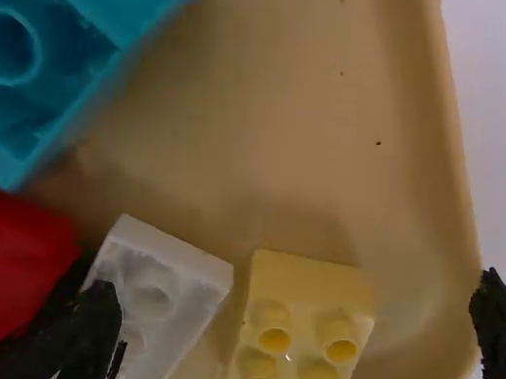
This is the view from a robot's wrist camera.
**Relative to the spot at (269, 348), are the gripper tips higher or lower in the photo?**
Higher

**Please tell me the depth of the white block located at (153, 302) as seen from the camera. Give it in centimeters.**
9.6 centimeters

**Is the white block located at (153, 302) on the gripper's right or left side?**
Left

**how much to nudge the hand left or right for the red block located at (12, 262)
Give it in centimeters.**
Left 6.3 centimeters

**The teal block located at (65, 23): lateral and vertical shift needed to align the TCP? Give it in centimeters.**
Left 4.0 centimeters, up 6.6 centimeters

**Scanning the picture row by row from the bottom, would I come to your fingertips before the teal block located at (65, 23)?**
Yes

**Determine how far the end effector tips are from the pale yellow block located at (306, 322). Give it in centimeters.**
0.7 centimeters

